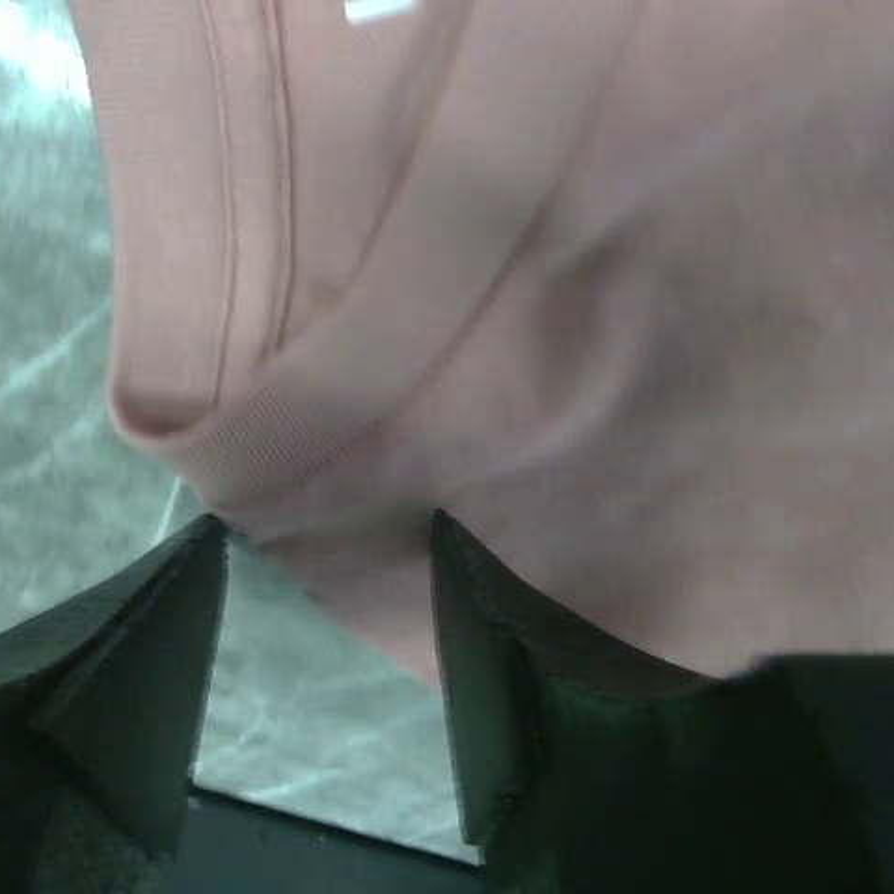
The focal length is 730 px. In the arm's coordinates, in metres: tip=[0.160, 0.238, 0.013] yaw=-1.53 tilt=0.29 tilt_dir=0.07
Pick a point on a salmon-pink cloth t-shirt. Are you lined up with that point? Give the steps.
Salmon-pink cloth t-shirt: at (567, 274)
Where the gripper would land: (326, 527)
Offset right in the picture: about 0.042 m
Offset up in the picture: about 0.053 m
Picture right, in the arm's axes = (cos(yaw), sin(yaw)) = (cos(-1.53), sin(-1.53)) = (0.041, -0.999)
Picture up, in the arm's axes = (-sin(yaw), cos(yaw)) = (0.999, 0.041)
Move = offset right * picture right + offset up * picture up = 0.042 * (0.041, -0.999) + 0.053 * (0.999, 0.041) = (0.055, -0.040) m
Target = tip + move = (0.160, 0.238) + (0.055, -0.040) = (0.215, 0.198) m
Length of the move = sqrt(0.055^2 + (-0.040)^2) = 0.068 m
Lined up (within 0.02 m)? 0.068 >= 0.02, so no
